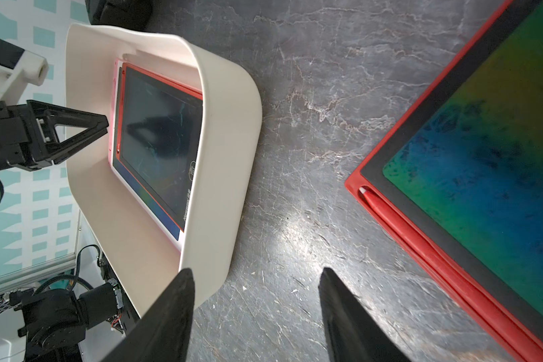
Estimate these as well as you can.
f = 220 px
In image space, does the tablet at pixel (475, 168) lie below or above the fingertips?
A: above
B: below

A: above

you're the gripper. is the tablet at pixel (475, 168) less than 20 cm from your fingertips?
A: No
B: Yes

B: Yes

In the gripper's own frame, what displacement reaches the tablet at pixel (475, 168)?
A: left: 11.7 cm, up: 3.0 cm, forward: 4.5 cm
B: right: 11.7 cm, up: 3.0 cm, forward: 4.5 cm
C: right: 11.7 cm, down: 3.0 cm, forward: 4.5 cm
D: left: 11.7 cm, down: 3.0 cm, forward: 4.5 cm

B: right: 11.7 cm, up: 3.0 cm, forward: 4.5 cm

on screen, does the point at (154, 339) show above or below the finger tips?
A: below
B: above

A: below

